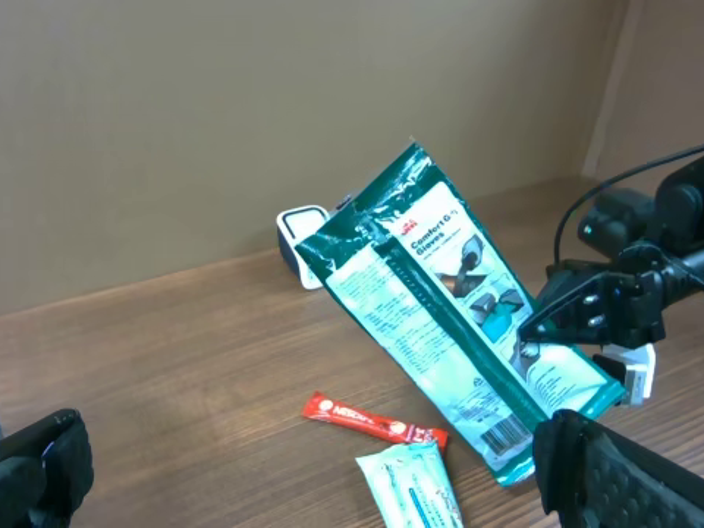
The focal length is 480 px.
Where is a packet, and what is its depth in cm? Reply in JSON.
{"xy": [401, 255], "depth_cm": 35.2}
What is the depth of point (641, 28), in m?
0.915
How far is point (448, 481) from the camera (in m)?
0.426
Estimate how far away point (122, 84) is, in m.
0.630
